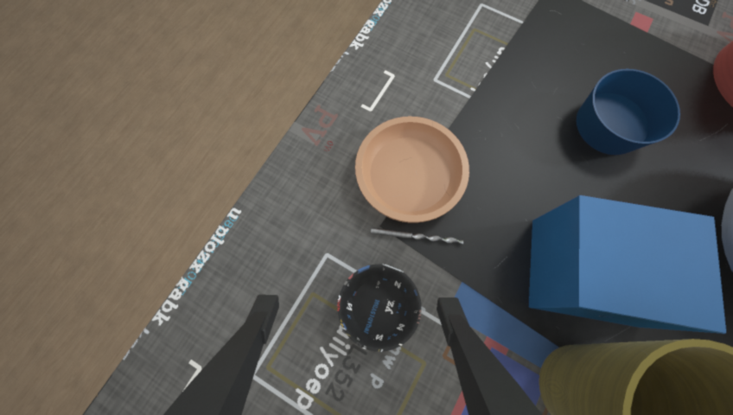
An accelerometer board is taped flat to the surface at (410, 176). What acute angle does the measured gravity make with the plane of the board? Approx. 90 deg
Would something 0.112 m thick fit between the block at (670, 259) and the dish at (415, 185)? No
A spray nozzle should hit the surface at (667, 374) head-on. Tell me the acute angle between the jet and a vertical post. Approx. 83 deg
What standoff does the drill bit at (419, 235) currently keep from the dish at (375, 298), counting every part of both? Approx. 0.026 m
